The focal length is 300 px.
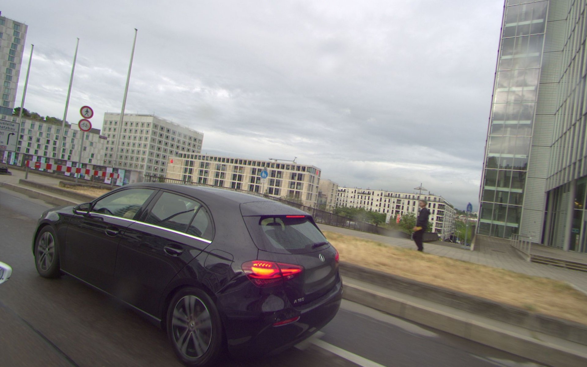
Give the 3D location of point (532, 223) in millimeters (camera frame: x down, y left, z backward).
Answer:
(3546, -27774, -35291)

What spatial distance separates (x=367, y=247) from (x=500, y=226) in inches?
1596

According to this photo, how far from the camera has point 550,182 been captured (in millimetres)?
33972

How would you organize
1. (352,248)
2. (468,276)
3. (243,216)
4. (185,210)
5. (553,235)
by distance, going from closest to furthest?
(243,216)
(185,210)
(468,276)
(352,248)
(553,235)

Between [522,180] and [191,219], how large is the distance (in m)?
39.0

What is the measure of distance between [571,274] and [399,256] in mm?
11231

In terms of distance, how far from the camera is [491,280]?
6031 millimetres

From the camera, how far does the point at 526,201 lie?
35776 mm

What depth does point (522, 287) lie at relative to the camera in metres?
5.83

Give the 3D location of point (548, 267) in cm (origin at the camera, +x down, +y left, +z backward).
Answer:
(356, -1237, -1471)

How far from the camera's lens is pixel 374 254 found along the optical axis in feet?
22.2

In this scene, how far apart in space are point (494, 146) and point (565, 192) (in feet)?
30.5

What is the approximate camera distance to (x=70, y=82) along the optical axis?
65.3ft

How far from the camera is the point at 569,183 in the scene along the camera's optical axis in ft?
96.9

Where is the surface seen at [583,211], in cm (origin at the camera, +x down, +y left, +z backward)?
(166, -2571, -2689)

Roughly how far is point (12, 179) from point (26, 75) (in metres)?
12.5

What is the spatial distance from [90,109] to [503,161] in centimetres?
4025

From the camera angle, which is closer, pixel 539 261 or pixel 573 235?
pixel 539 261

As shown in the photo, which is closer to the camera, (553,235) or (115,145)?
(115,145)

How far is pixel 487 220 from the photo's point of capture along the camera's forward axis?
34.0m

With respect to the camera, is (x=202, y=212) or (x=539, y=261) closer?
(x=202, y=212)

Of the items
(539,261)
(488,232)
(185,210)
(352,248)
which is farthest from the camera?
(488,232)

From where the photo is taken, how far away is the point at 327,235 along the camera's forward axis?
124 inches
